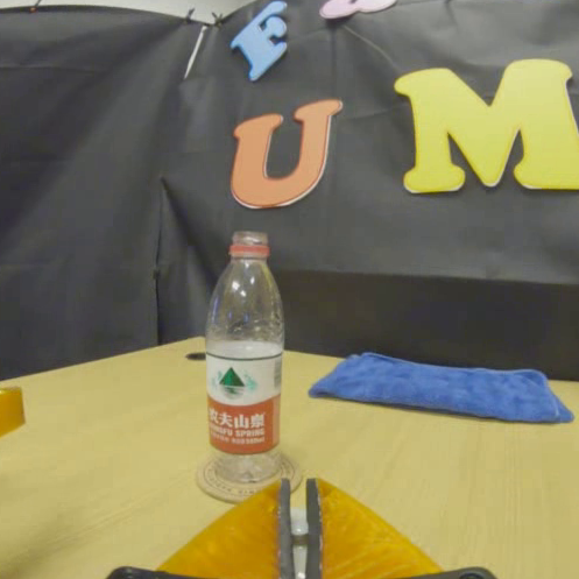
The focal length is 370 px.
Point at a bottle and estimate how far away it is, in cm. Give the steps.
Position in the image: (245, 320)
Endpoints: (206, 357), (281, 357)
Span in the image = 281 - 206 = 75 px
Physical span ≈ 5.6 cm
Distance from the camera = focal length × physical span / span in the image = 370 × 5.6 / 75 = 27.6 cm
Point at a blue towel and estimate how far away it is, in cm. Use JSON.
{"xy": [493, 394], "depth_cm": 44.5}
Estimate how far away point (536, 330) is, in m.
0.52
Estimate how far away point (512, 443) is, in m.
0.34
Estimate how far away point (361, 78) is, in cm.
67.6
